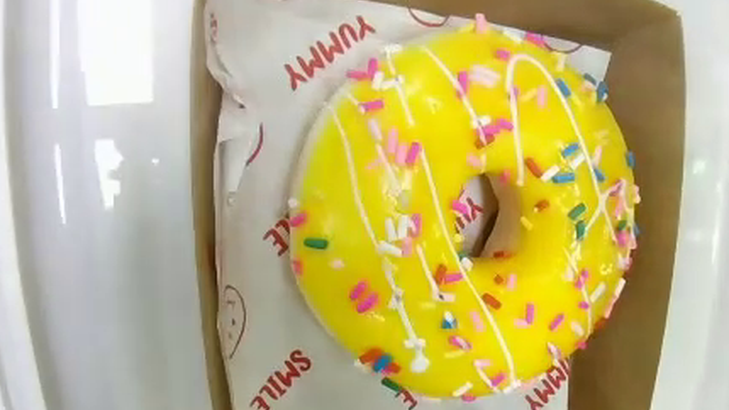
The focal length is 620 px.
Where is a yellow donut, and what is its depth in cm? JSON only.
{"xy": [480, 100], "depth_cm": 13.9}
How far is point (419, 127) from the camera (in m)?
0.14
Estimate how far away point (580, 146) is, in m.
0.15
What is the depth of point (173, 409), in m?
0.16
